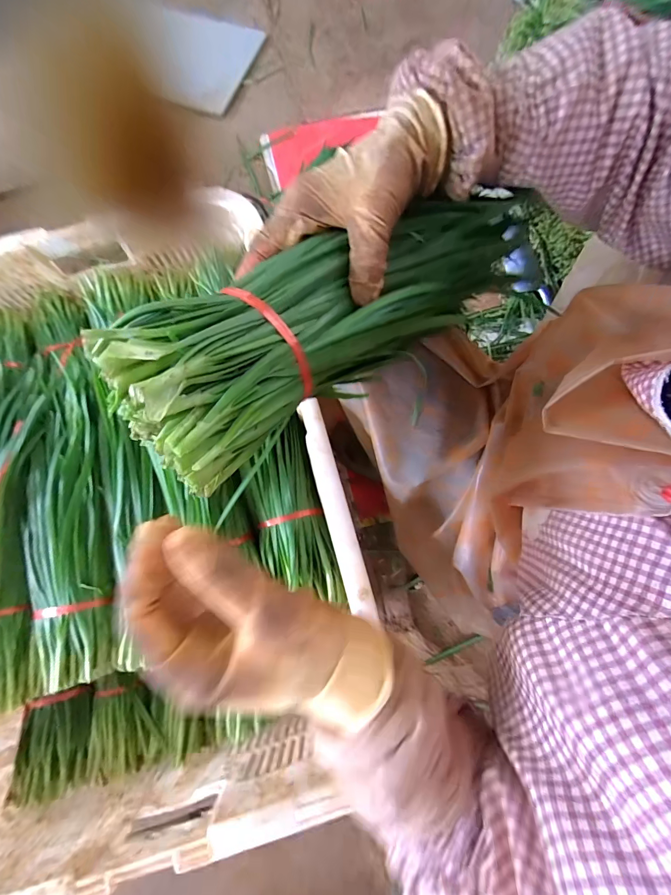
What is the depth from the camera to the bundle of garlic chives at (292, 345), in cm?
24.9
